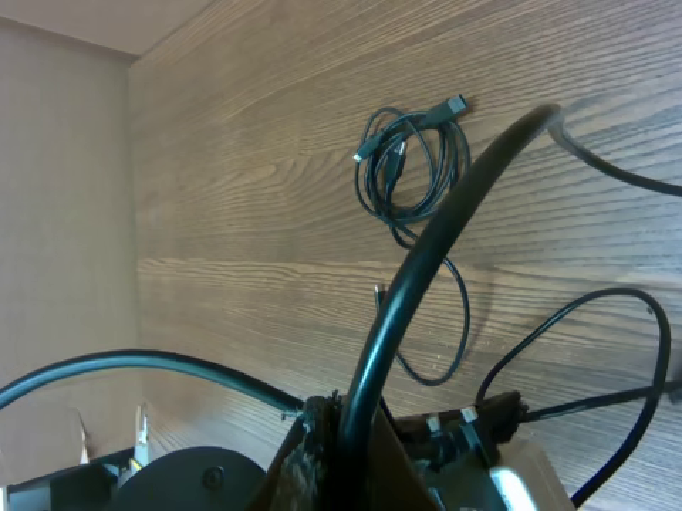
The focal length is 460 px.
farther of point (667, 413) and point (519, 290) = Point (519, 290)
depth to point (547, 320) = 13.5 inches
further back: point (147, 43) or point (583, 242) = Point (147, 43)
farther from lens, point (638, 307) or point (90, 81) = Point (90, 81)
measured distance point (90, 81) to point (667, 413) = 37.9 inches
